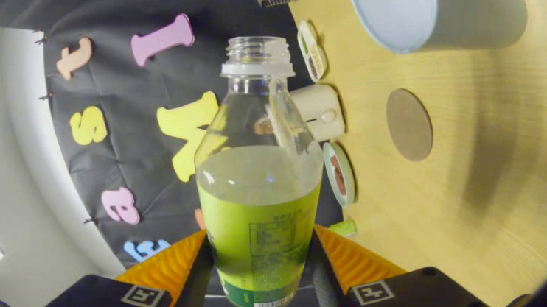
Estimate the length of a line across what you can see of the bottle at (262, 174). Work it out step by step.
Actual size ≈ 5.6 cm
Opposite edges: (196, 174), (321, 174)
Apparent size = 321 − 196 = 125 px
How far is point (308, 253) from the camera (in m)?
0.122
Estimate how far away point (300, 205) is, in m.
0.098
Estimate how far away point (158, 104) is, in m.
0.853
